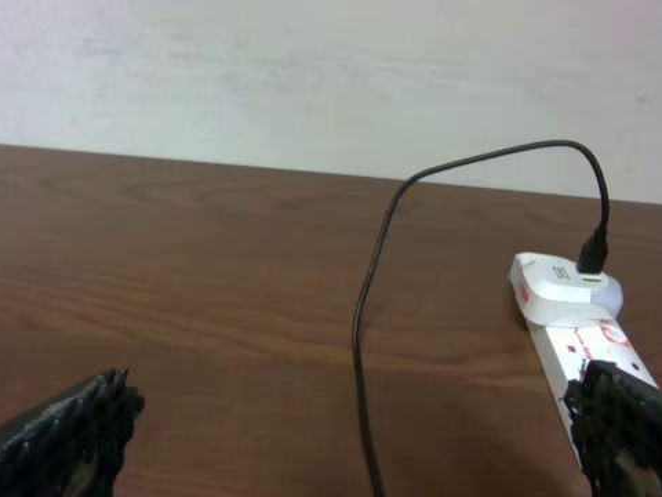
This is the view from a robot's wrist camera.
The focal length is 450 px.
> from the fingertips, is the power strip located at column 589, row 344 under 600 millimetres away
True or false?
True.
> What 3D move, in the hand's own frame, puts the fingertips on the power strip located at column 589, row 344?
Right by 170 millimetres, down by 120 millimetres, forward by 183 millimetres.
